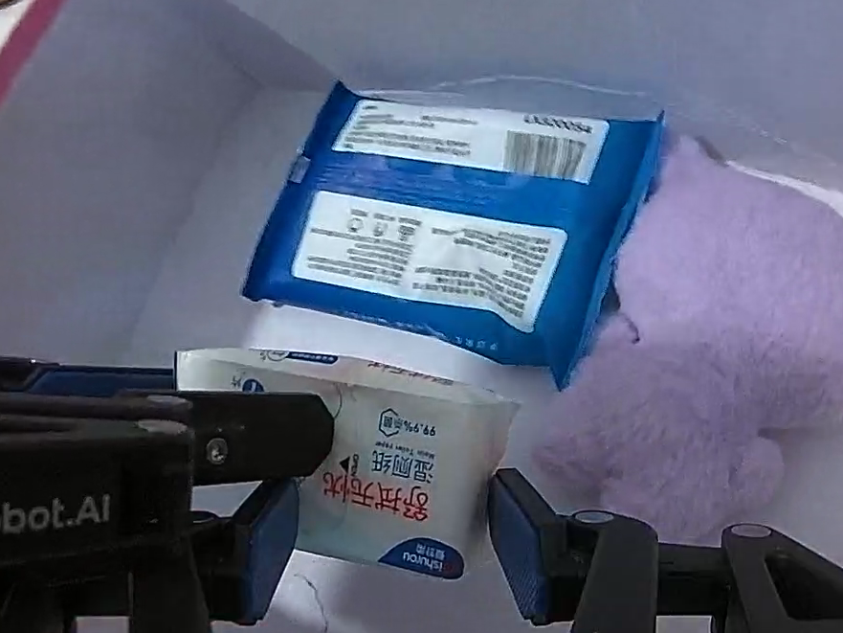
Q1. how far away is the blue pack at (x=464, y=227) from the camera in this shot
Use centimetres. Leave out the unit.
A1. 20.4

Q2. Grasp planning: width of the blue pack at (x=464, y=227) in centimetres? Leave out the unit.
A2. 7.1

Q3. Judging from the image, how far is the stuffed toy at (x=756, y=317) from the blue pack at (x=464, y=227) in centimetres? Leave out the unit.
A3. 8.7

